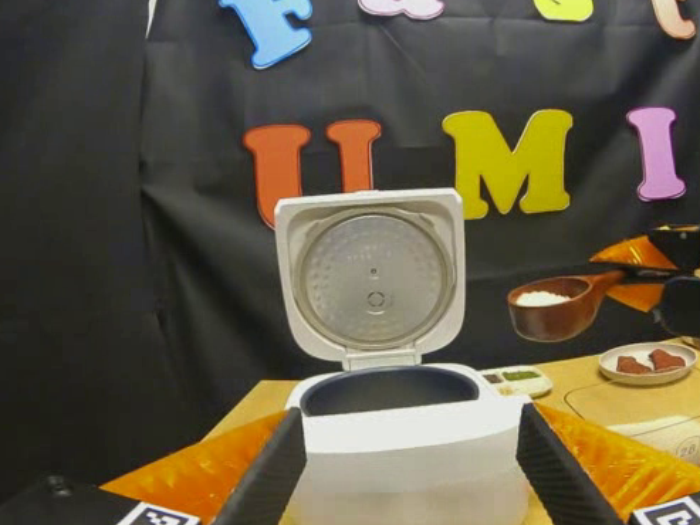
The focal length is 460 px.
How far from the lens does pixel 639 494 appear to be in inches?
2.98

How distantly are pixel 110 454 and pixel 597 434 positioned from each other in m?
1.07

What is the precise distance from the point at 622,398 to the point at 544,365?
0.844ft

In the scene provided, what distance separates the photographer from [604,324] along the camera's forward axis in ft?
3.60

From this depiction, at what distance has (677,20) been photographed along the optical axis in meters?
0.94

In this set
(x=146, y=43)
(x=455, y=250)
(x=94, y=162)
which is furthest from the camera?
(x=146, y=43)

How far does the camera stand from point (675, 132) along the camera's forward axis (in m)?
1.01

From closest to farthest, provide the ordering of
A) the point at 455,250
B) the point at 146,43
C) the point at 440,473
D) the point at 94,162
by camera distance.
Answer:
the point at 440,473 → the point at 455,250 → the point at 94,162 → the point at 146,43

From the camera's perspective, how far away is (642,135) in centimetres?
102.2

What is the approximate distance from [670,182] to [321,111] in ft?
3.27

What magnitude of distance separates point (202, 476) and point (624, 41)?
1.42 meters

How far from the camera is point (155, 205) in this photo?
3.423 ft

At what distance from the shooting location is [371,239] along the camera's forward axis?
548 millimetres

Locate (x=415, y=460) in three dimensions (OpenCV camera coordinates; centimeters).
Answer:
(4.3, 17.3, 31.5)

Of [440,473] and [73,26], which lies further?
[73,26]

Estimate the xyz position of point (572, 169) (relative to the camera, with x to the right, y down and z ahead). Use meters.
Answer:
(0.577, -0.269, 1.054)

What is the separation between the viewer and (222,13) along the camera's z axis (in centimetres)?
102.8

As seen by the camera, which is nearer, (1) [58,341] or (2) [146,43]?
(1) [58,341]

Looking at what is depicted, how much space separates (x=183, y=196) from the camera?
3.439 ft

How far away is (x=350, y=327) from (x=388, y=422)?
9.11 inches

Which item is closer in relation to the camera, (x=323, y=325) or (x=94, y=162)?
(x=323, y=325)

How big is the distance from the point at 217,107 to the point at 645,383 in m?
1.17

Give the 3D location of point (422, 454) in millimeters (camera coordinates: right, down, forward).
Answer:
(49, 167, 314)
